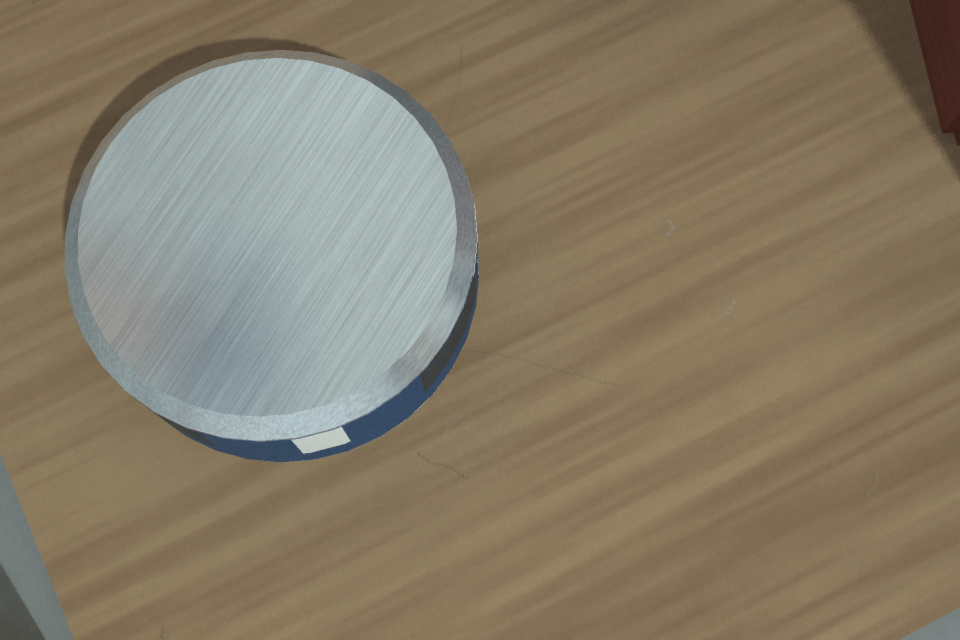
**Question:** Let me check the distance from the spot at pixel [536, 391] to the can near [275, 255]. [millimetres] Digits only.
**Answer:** 67

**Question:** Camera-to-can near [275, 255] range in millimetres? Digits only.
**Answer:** 249

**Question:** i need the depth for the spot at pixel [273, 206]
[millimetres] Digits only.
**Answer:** 252

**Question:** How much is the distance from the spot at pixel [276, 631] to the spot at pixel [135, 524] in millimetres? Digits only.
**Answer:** 39

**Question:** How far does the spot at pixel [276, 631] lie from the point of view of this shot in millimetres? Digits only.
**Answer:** 264

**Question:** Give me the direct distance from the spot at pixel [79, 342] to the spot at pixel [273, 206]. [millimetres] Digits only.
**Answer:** 64

